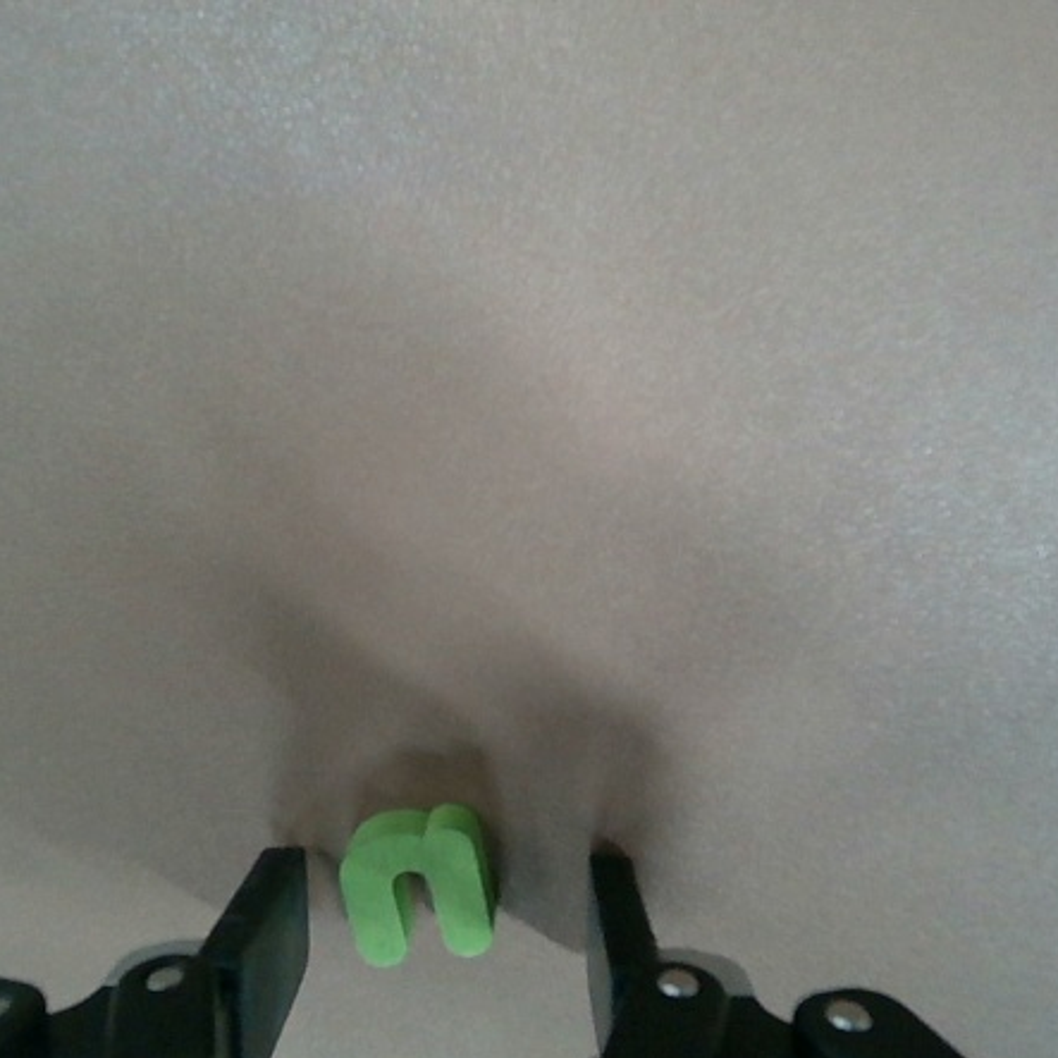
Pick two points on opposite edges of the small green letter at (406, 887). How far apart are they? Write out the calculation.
Physical span ≈ 2.4 cm
Edge pixels: (342, 895), (489, 877)
Span in pixels = sqrt((489 - 342)^2 + (895 - 877)^2) = 148 px
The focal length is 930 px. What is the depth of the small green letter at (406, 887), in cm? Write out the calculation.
Depth = focal length * physical span / span in pixels = 930 * 2.4 / 148 = 15.1 cm
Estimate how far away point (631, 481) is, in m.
0.135
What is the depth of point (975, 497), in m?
0.133
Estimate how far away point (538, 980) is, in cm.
16.0
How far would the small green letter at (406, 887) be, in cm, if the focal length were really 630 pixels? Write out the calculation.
Depth = focal length * physical span / span in pixels = 630 * 2.4 / 148 = 10.2 cm
